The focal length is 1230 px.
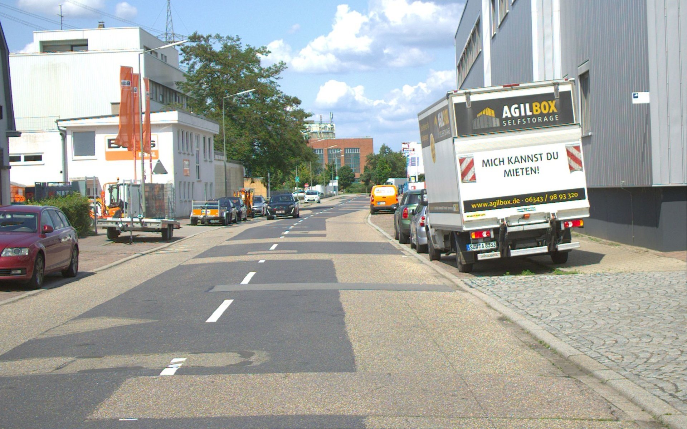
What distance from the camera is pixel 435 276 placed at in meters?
22.3

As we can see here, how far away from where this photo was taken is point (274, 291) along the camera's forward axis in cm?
1871

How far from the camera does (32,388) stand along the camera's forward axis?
979 cm

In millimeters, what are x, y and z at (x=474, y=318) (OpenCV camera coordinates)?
(1608, 1302, 14784)

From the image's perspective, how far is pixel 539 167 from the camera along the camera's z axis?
2124 cm

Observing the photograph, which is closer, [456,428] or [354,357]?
[456,428]

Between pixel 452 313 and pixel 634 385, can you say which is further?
pixel 452 313

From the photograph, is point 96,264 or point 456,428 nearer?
point 456,428

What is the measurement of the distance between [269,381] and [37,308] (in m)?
8.75

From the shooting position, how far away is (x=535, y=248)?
21546mm

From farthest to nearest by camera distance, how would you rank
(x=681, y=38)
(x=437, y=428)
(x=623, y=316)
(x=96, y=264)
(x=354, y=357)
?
(x=96, y=264), (x=681, y=38), (x=623, y=316), (x=354, y=357), (x=437, y=428)

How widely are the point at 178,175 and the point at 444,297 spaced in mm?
54106

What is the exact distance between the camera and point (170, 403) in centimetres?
892

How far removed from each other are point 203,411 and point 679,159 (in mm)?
16090

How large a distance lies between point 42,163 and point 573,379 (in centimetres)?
6362

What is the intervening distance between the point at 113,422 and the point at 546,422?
2.86m

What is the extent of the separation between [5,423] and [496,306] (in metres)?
9.13

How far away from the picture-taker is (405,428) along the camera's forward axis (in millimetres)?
7798

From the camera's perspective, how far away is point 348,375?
1022 cm

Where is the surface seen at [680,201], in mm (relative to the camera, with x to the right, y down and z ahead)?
(6358, -164, 22992)

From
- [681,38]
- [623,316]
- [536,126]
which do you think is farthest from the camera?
[681,38]

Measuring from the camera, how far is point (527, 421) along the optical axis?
8.18 meters

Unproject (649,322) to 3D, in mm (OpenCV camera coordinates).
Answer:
(3372, 1217, 13384)
